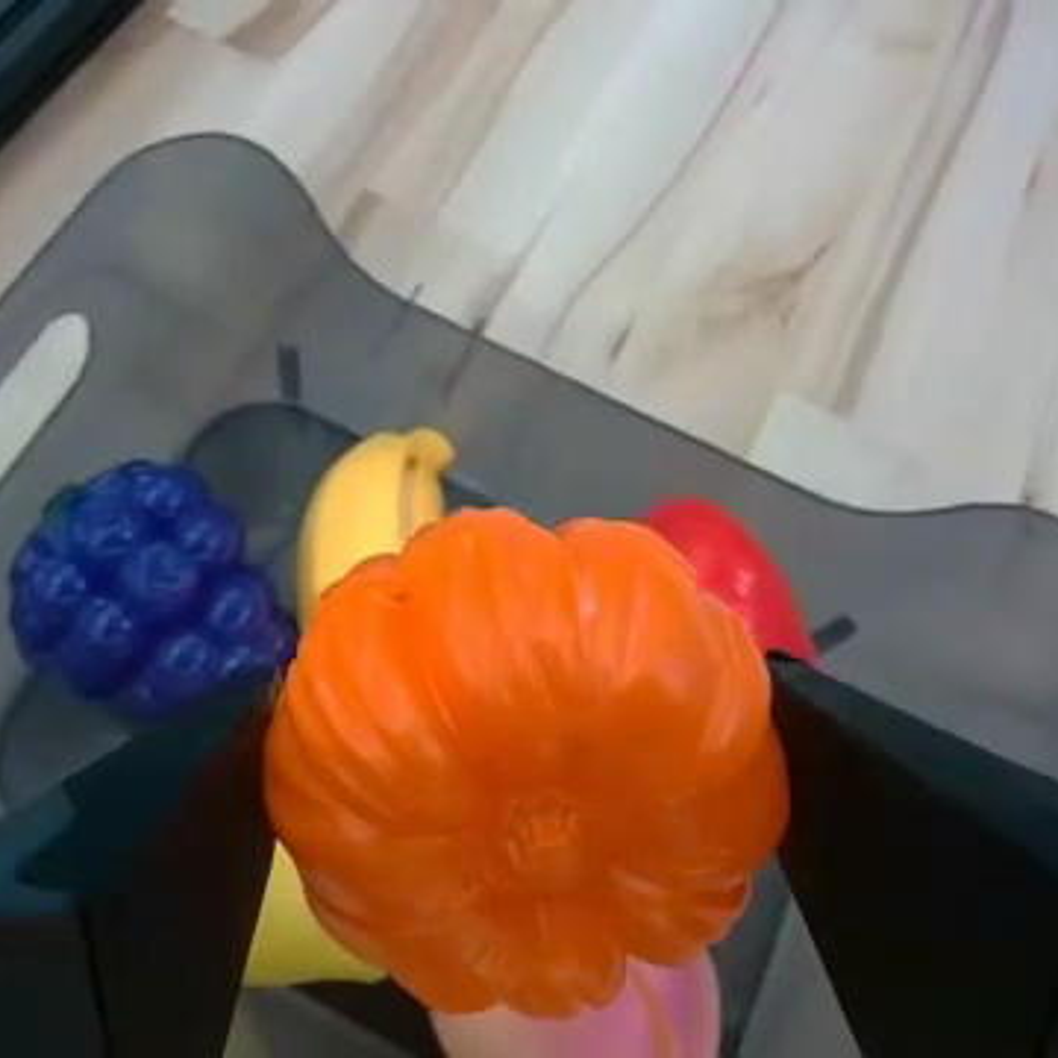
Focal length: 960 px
Query: Would it be wrong to say the red fruit located at (739, 571) is in the right half of the picture?
Result: No
Query: In a horizontally mirrored copy of this shot, the round ribbed orange toy fruit located at (527, 774) sits on which side of the red fruit located at (739, 571), left or right?
Result: Right
Query: With two side-by-side cameras at this spot, which would have the smaller pixel offset between views: the red fruit located at (739, 571) or the round ribbed orange toy fruit located at (527, 774)?
Result: The red fruit
